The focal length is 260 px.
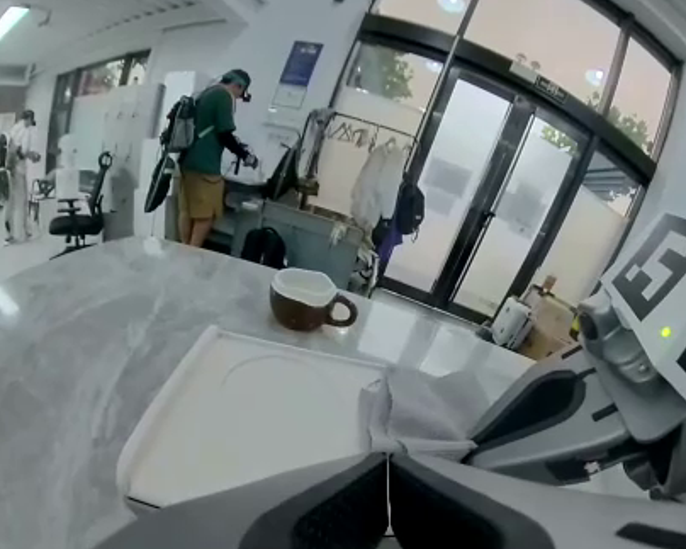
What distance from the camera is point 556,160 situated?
215.2 centimetres

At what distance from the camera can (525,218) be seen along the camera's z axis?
236.2 cm

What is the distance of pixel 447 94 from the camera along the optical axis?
2.282 m

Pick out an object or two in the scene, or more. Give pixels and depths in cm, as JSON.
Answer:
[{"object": "box", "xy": [231, 407], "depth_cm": 15.0}]

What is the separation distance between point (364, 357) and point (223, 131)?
207.2 cm

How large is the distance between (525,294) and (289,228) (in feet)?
8.172

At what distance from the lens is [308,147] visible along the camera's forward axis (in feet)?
8.115

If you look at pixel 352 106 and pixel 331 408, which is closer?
pixel 331 408

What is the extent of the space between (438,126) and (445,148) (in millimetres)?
232

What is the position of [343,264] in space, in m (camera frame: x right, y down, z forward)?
(0.006, -0.088, 2.234)

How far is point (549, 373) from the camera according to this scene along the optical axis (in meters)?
0.126

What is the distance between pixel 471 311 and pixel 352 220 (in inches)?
66.85

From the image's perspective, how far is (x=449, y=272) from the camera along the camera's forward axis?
8.813ft

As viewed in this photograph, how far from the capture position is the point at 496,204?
2.413m

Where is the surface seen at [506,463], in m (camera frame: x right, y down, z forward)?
(0.087, 0.100, 0.096)

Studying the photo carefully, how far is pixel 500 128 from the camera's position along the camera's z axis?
88.10 inches

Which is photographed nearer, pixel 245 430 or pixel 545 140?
pixel 245 430

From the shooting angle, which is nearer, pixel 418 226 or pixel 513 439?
pixel 513 439
